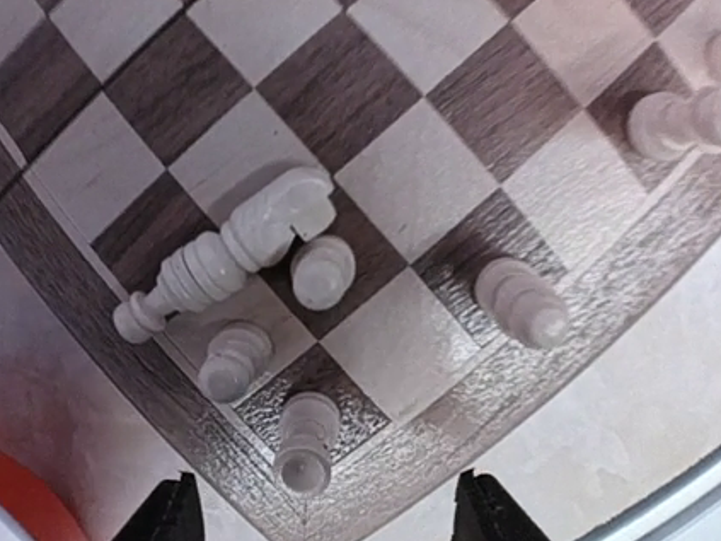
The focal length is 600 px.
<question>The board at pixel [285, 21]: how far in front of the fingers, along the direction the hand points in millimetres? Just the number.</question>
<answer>92</answer>
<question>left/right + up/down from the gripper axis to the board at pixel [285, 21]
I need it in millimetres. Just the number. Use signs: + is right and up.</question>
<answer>(-9, +64)</answer>
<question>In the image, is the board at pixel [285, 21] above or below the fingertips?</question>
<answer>above</answer>
